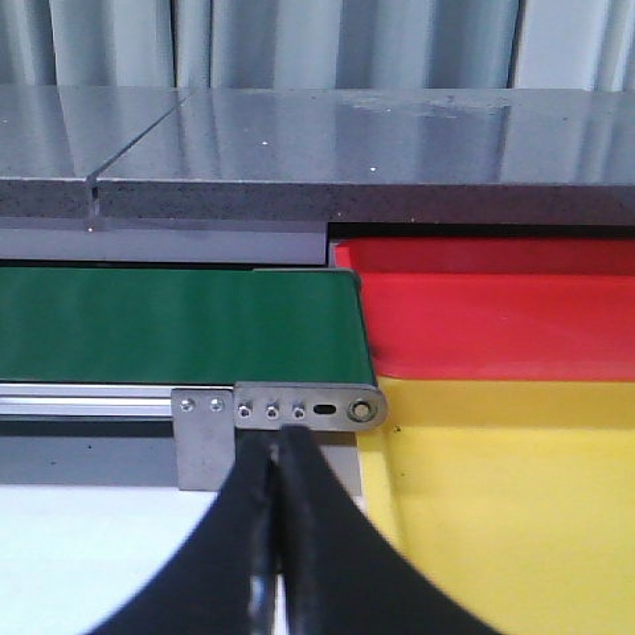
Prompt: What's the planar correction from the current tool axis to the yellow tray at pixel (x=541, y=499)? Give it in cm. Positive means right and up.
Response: (14.4, -15.6)

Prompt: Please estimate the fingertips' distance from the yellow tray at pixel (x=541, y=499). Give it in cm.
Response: 29.3

